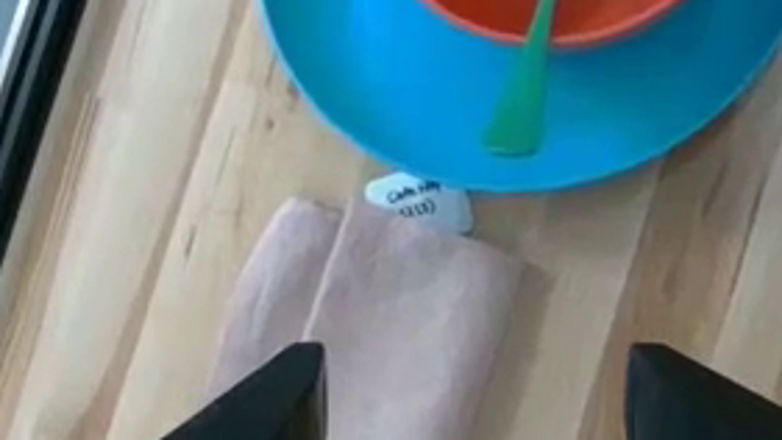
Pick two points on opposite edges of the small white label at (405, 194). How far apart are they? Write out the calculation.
Physical span ≈ 5.1 cm
Endpoints: (370, 183), (470, 216)
Apparent span = √((470 − 370)² + (216 − 183)²) = 105 px
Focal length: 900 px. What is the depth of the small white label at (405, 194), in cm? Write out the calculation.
Distance = focal length × physical span / apparent span = 900 × 5.1 / 105 = 43.7 cm
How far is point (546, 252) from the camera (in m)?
0.411
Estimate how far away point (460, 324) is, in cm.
40.4
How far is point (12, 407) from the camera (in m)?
0.488
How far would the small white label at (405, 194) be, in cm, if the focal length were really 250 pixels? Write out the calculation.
Distance = focal length × physical span / apparent span = 250 × 5.1 / 105 = 12.1 cm
